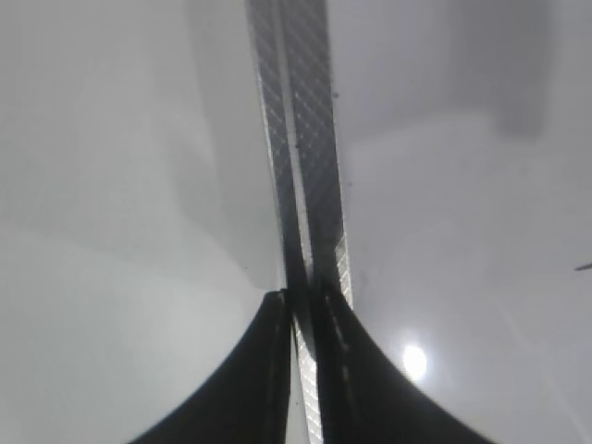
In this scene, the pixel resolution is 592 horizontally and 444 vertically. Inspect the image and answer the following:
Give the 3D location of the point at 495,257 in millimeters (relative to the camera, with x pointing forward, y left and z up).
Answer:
(149, -65, -17)

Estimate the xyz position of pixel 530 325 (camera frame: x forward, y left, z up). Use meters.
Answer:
(0.158, -0.081, -0.041)

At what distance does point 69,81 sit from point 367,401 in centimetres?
11.8

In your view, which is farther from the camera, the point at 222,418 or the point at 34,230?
the point at 34,230

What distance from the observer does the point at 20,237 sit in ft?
0.490

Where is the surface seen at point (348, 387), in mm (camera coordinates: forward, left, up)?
(76, -9, -30)

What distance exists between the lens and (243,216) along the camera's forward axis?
146mm

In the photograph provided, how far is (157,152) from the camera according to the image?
13.9cm

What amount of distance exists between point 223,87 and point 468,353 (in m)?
0.122

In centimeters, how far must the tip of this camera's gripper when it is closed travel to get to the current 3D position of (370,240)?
3.9

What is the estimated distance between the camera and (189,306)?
6.24 inches

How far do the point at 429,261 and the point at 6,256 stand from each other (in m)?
0.142

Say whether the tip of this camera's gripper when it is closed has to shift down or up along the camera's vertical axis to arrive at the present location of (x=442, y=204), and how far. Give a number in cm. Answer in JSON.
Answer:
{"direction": "up", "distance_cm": 3.2}

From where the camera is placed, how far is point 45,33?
127 millimetres

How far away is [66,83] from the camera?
13.2 centimetres

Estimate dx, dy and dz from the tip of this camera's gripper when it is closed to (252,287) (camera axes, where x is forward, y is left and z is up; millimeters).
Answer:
(35, 17, 4)

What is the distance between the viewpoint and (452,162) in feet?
0.448

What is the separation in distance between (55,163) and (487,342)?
0.507 ft

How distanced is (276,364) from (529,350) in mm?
117

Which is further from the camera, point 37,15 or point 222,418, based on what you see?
point 37,15

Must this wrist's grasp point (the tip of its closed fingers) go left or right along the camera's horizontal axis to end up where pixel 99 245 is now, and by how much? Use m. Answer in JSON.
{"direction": "left", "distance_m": 0.067}

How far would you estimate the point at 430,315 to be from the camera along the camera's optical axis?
0.511 feet

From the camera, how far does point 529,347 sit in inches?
6.34

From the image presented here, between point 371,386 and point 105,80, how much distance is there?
0.109 metres
